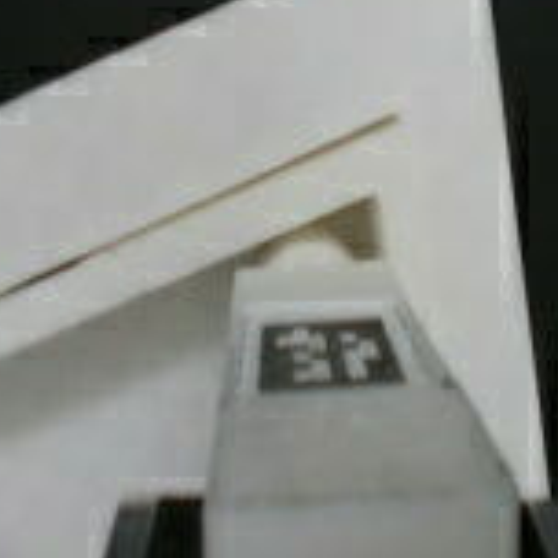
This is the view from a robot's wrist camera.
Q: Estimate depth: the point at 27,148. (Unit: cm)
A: 11.8 centimetres.
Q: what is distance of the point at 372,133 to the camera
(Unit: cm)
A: 11.7 centimetres.
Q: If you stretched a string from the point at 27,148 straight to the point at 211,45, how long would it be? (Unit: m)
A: 0.039 metres.
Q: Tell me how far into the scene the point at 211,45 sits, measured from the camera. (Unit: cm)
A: 11.5 centimetres.
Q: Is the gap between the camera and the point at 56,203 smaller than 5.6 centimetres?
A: No.
